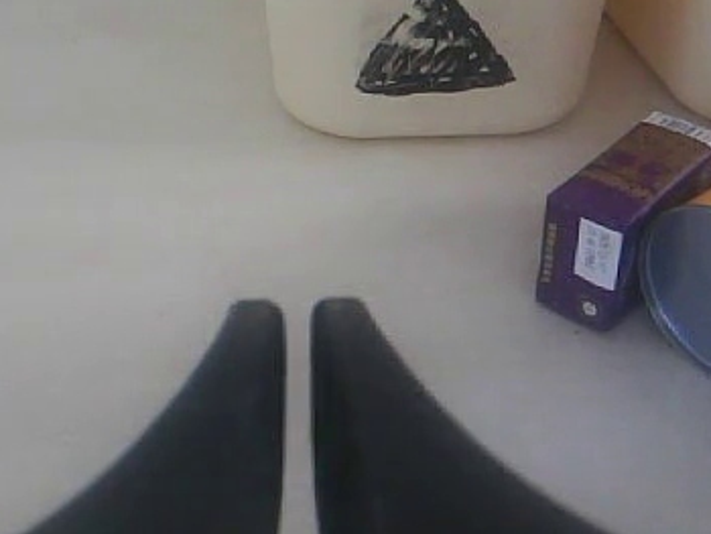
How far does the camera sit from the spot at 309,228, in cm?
Its depth is about 44.0 centimetres.
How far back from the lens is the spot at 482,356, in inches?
It's 15.1 inches away.
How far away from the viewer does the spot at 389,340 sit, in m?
Close to 0.388 metres.
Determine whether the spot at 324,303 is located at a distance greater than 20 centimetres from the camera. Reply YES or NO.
NO
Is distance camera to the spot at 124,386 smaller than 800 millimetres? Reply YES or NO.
YES
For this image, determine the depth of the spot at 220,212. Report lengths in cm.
Around 44.8 centimetres.
